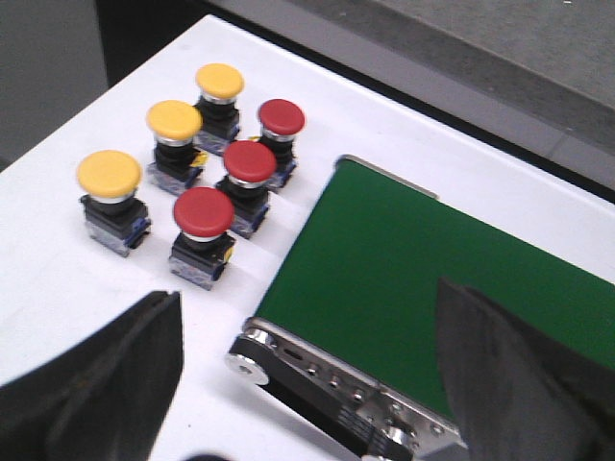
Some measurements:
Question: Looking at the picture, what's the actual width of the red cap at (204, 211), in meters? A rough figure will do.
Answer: Something like 0.04 meters.

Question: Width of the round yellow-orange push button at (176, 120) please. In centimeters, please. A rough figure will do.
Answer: Somewhere near 4 centimeters.

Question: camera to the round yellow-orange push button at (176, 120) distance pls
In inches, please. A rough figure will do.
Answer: Depth: 13 inches.

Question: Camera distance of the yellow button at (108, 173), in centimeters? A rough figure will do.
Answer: Somewhere near 30 centimeters.

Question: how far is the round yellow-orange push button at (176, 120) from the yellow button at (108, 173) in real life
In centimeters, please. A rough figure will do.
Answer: ~7 centimeters

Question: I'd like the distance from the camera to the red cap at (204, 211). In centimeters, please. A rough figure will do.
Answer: Maybe 30 centimeters.

